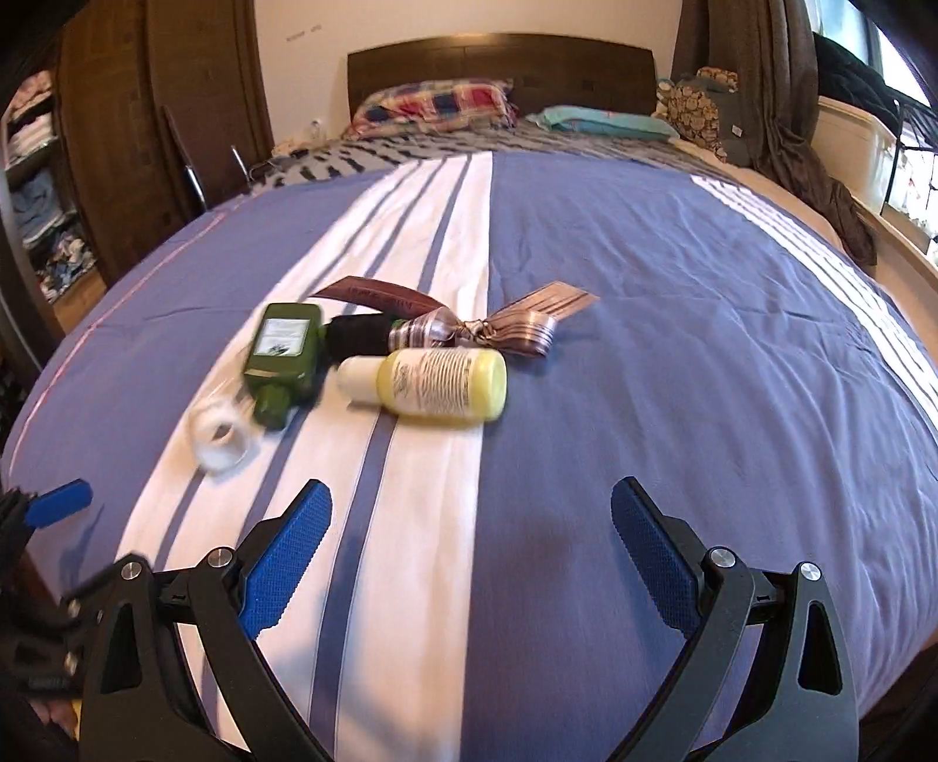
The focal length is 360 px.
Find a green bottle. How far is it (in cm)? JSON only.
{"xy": [285, 368], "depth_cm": 17.4}
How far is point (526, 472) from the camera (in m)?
0.141
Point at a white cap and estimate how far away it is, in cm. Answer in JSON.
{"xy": [356, 377], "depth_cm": 17.0}
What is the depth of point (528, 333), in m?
0.180
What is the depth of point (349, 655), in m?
0.093
